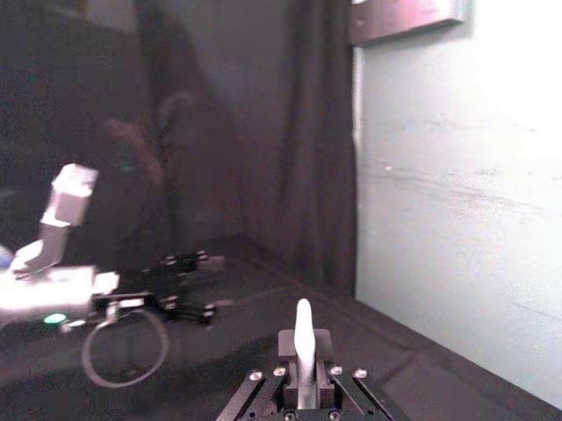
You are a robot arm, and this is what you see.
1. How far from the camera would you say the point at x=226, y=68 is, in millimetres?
807 millimetres.
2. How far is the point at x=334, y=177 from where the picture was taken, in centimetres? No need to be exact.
92 centimetres.
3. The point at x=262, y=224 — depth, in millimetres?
947 millimetres.
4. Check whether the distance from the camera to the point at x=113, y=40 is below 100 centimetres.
Yes.
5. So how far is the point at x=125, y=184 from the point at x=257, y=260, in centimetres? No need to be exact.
35 centimetres.
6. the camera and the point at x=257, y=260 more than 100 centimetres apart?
No.
